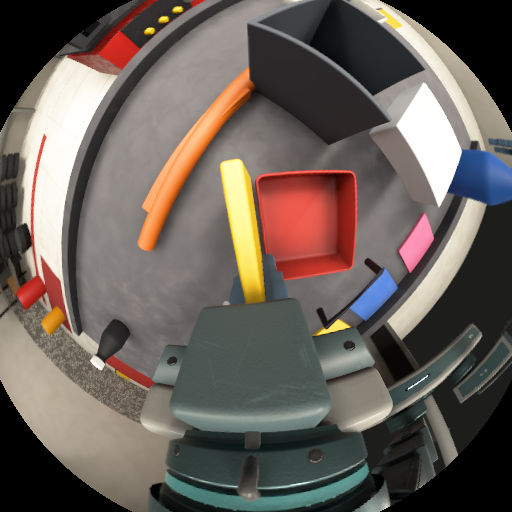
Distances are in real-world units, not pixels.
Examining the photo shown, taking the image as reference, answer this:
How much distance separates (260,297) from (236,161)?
0.054 metres

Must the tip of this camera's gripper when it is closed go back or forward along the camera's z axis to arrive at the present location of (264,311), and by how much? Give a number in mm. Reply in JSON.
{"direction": "back", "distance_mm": 123}

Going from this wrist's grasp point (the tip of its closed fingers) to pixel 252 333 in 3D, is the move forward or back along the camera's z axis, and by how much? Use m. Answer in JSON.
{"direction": "back", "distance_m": 0.130}

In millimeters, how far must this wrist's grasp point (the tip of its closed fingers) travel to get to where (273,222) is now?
73

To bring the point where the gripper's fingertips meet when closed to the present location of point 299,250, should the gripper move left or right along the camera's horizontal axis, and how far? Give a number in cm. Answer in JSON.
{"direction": "right", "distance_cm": 5.9}

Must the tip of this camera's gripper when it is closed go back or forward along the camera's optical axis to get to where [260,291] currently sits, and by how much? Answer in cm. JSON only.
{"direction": "back", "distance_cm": 9.8}

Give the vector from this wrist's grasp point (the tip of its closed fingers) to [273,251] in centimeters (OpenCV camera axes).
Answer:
(2.2, -1.3, 6.5)

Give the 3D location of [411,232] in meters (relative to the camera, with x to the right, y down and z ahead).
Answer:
(0.282, -0.043, 0.218)

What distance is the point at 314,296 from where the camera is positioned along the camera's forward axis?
270 millimetres

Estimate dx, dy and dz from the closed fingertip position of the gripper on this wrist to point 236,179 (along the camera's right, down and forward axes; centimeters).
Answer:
(-0.8, -3.2, -11.6)

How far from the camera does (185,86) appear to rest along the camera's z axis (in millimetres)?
137

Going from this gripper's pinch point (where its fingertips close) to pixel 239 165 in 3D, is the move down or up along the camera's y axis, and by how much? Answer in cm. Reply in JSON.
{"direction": "up", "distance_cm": 3.6}

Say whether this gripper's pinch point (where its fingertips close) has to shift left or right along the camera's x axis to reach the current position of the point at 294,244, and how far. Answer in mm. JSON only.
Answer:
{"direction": "right", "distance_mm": 51}

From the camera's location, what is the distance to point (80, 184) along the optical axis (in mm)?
161

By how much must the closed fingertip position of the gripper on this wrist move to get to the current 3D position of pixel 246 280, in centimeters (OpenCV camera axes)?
(-0.6, 0.3, -10.1)

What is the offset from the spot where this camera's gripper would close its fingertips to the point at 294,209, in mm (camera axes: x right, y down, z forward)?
(47, -66, 42)

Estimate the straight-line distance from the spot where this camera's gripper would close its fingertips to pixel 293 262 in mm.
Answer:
80

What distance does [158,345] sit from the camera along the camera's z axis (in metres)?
0.330
